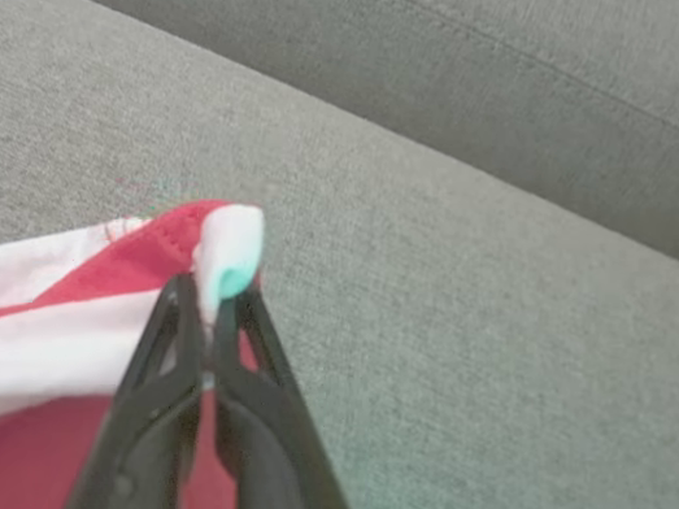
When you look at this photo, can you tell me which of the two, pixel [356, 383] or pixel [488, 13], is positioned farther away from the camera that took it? pixel [488, 13]
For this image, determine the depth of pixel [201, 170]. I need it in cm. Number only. 18.2
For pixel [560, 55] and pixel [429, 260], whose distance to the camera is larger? pixel [560, 55]
